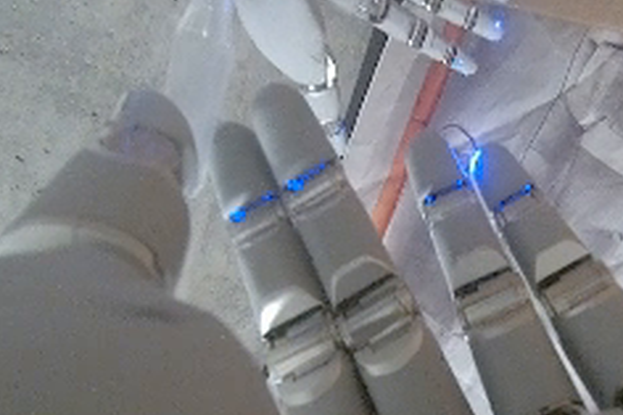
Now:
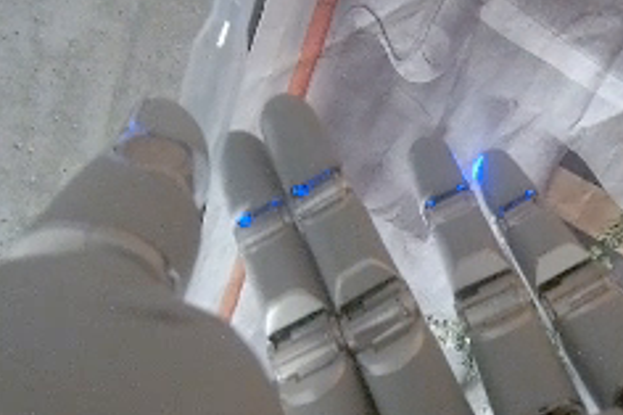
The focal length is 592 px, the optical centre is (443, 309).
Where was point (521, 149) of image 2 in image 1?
out of view
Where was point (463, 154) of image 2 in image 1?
hidden
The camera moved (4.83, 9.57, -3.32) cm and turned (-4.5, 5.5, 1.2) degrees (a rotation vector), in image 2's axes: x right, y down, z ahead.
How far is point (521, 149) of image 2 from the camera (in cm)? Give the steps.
Same point in image 1: out of view, so can't triangulate
Depth: about 73.6 cm
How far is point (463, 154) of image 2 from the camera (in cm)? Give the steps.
Same point in image 1: hidden, so can't triangulate
Depth: about 77.0 cm
